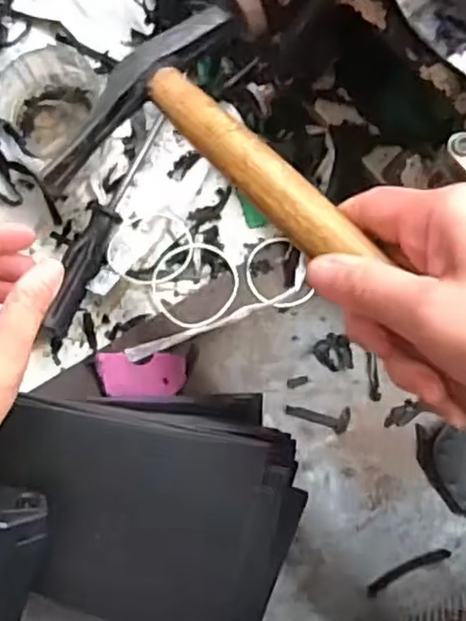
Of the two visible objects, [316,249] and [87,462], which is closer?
[316,249]

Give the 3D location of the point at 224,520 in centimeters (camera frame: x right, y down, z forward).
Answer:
(-0.5, 10.6, 34.6)

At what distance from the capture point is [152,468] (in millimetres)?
343

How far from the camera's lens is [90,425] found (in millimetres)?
334

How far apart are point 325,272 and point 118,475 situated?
15.5 cm

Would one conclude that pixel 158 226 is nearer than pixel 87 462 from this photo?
No

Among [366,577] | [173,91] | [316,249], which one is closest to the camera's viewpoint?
[316,249]

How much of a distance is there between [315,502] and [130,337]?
0.499 feet

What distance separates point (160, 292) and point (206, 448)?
0.121m

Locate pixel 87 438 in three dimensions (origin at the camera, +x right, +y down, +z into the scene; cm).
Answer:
(-7.4, 6.4, 33.4)

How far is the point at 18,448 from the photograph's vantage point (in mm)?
326

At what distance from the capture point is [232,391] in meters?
0.420

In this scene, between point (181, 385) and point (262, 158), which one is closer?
point (262, 158)

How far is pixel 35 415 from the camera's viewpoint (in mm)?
329

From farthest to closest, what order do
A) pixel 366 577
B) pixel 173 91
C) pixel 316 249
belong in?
pixel 366 577 → pixel 173 91 → pixel 316 249

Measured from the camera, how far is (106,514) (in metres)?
0.340

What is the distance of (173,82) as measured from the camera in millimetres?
322

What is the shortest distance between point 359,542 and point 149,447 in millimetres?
155

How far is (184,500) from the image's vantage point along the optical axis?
345 mm

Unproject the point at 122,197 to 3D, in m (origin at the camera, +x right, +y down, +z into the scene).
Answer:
(-0.072, -0.074, 0.431)

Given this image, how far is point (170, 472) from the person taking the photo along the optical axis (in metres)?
0.344

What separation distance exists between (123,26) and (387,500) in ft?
1.157

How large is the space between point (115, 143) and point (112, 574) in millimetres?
264
